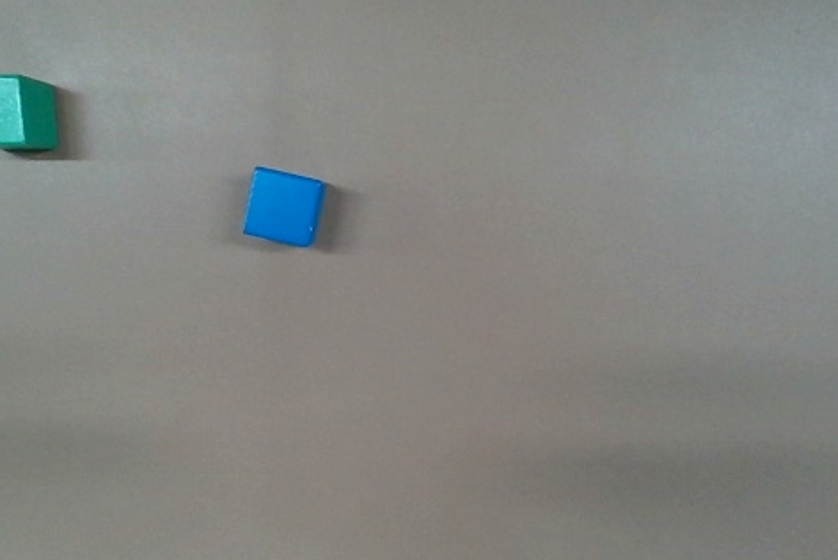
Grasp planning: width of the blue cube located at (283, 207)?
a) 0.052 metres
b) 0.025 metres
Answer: a)
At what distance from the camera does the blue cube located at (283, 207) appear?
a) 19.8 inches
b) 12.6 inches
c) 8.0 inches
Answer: a)
